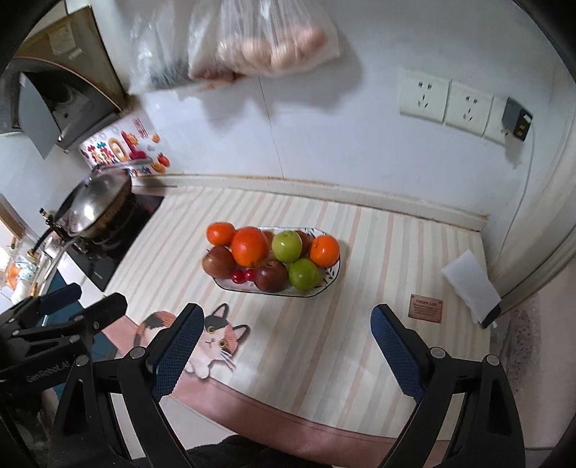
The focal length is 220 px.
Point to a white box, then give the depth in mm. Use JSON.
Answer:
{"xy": [472, 284], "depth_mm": 340}

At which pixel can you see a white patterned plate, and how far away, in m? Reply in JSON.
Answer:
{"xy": [329, 283], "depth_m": 0.400}

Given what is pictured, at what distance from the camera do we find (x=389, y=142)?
0.376 m

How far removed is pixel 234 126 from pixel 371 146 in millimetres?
316

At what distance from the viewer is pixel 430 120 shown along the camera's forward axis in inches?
11.66

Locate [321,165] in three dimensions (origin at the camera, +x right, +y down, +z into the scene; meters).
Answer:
(0.080, -0.183, 0.493)

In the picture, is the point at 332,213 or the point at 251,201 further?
the point at 251,201

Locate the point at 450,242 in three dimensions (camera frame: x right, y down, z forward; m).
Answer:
(0.391, -0.006, 0.425)

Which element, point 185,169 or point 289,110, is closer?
point 289,110

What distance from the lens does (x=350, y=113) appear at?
0.357 m

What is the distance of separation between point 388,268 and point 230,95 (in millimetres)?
501

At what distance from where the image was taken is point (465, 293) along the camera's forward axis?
1.110 ft

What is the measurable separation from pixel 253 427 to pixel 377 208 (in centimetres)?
54.7

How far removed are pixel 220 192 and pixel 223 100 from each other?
0.301 meters

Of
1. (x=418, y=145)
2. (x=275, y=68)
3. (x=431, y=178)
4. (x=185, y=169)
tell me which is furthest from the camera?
(x=185, y=169)

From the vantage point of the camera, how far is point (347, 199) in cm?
53.5

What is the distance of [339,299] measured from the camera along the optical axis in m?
0.407

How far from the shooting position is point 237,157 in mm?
557

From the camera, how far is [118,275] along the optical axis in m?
0.537
